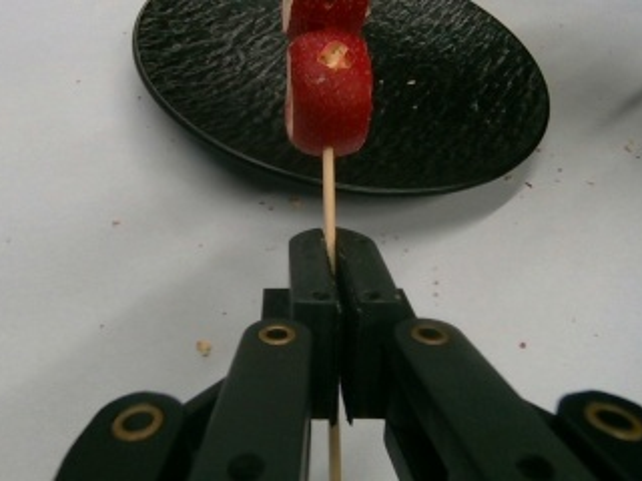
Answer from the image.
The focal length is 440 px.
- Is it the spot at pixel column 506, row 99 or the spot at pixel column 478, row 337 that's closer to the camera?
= spot at pixel column 478, row 337
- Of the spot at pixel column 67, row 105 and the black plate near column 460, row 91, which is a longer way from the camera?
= black plate near column 460, row 91
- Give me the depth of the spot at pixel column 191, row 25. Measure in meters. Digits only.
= 0.220
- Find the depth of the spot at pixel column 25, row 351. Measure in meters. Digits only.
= 0.127
